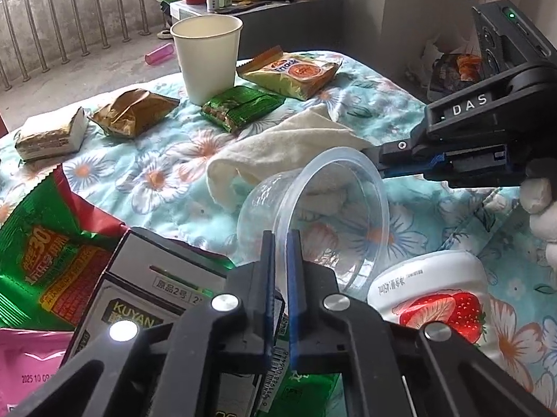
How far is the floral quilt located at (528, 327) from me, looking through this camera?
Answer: approximately 0.157 m
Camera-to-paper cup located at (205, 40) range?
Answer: approximately 0.283 m
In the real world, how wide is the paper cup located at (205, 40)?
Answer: approximately 0.061 m
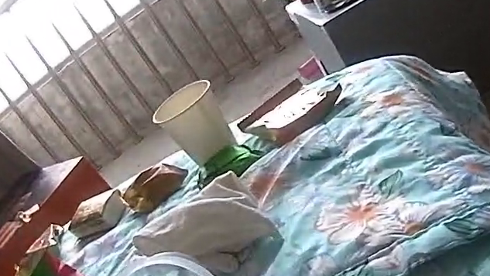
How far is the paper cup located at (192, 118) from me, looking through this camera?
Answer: approximately 0.497 m
